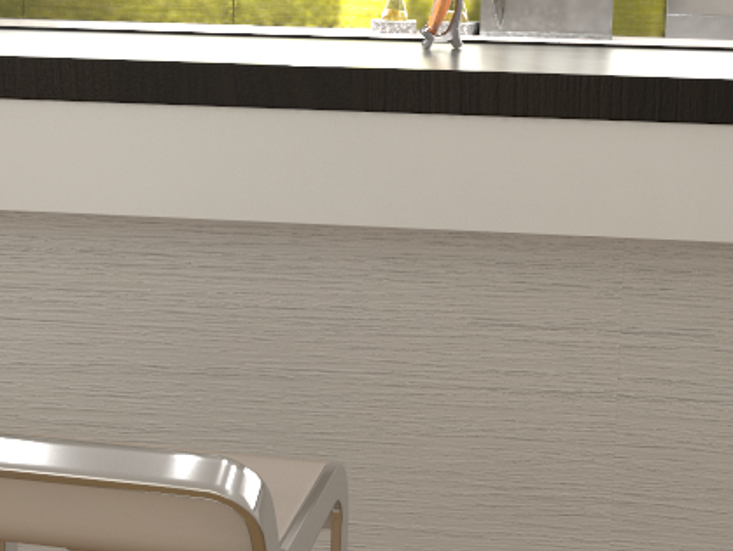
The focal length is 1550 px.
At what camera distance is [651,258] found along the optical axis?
82.9 inches

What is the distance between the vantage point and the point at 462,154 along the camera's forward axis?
1.89 m

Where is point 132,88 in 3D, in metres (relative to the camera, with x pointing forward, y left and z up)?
(1.90, 0.29, 0.23)

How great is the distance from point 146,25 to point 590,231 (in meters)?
1.93

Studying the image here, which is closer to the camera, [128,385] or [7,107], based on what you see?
[7,107]

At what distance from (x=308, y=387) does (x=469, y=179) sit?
44cm

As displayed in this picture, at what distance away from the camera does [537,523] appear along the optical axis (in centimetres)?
219

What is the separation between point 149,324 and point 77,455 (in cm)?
86

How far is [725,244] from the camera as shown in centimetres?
209

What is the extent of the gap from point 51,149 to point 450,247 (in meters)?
0.56

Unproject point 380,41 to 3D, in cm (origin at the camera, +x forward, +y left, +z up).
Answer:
(248, -2, 38)

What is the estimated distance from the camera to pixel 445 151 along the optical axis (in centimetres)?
189

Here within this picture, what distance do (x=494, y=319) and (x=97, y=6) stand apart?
1.90 m

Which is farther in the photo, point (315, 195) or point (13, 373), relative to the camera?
point (13, 373)

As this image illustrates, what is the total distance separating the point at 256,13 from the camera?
3.68m

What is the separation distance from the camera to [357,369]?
2.17 metres

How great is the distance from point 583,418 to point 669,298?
203 mm

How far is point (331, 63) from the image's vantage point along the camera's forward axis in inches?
78.0

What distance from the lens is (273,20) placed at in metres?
3.67

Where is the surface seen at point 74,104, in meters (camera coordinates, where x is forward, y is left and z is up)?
(1.91, 0.36, 0.21)

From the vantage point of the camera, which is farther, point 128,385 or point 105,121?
point 128,385
